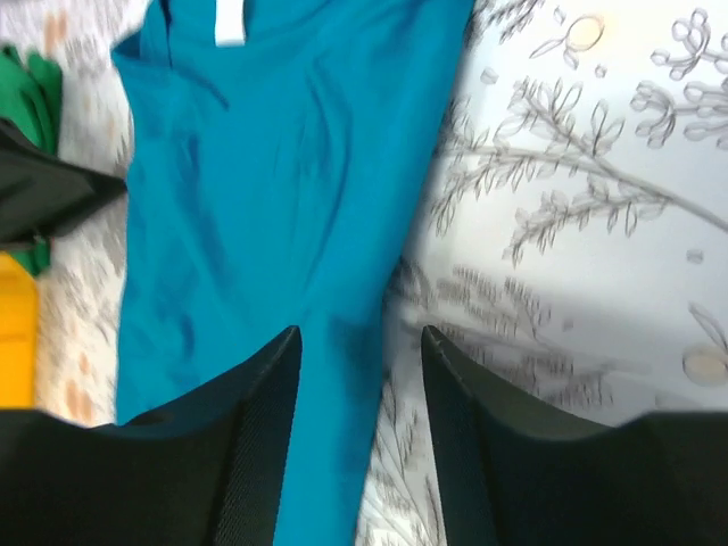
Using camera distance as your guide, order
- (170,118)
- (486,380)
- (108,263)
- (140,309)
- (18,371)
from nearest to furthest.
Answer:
(486,380) < (170,118) < (140,309) < (108,263) < (18,371)

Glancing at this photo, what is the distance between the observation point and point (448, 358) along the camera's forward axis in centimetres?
11.2

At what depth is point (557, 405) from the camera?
126 millimetres

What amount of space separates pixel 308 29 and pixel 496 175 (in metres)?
0.106

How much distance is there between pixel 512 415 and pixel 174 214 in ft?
0.706

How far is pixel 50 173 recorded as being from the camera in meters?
0.276

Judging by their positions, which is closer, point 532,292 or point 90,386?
point 532,292

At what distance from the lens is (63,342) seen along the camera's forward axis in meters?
0.437

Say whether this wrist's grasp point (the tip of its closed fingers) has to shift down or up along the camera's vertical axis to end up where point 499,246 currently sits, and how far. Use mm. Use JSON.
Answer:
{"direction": "up", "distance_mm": 29}

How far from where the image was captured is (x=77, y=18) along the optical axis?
38.0cm

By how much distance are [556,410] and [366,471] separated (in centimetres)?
11.1

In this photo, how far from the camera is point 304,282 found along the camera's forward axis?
0.608ft

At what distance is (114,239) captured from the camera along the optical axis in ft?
1.114

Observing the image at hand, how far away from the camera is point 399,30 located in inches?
5.94

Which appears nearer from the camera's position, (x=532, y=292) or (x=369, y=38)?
(x=532, y=292)

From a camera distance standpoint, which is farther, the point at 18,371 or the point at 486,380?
the point at 18,371

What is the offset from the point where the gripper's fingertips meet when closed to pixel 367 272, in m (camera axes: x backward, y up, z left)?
(-0.003, 0.021, -0.003)

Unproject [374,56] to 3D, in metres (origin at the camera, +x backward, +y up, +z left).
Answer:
(-0.159, 0.079, -0.004)

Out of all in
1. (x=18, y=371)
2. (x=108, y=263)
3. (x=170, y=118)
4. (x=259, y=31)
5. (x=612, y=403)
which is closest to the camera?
(x=612, y=403)

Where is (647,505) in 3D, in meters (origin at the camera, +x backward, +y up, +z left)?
(-0.036, -0.019, -0.023)

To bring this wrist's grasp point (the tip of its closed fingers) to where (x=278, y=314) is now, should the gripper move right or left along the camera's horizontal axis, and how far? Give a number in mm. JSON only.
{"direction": "left", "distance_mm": 37}

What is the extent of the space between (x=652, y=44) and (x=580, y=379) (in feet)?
0.284

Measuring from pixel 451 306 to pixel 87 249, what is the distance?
35.6 cm

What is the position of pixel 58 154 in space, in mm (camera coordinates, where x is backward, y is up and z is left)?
(-429, 120, 297)

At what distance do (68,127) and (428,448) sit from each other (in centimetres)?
43.3

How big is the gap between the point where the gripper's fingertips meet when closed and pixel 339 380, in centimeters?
2.8

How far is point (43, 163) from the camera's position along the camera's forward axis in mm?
276
